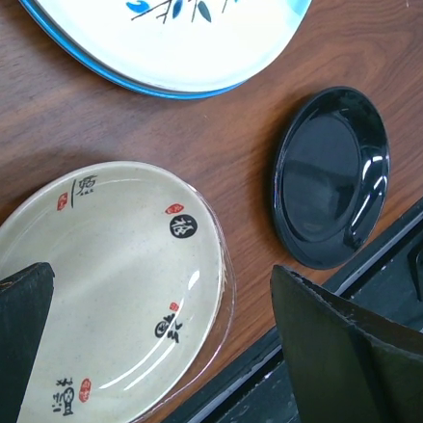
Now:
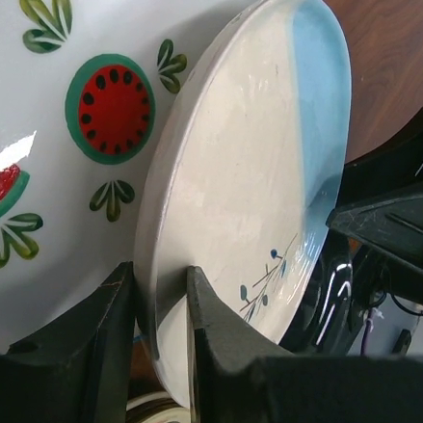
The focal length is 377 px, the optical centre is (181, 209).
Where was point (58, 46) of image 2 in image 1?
out of view
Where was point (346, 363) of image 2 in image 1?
on the gripper
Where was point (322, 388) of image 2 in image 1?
on the gripper
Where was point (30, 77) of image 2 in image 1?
out of view
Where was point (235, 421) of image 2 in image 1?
on the gripper
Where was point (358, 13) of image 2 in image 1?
out of view
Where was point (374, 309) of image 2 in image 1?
out of view
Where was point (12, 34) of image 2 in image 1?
out of view
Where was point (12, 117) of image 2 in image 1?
out of view
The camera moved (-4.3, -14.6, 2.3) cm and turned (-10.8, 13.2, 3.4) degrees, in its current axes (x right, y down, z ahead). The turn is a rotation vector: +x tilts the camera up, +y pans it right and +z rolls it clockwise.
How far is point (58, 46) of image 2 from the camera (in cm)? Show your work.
Match in image 1: out of view, so can't triangulate
Depth by eye ≈ 12.7 cm
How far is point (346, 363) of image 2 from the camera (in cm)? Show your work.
Match in image 1: it moves with the camera, so can't triangulate
Depth by eye ≈ 3.3 cm
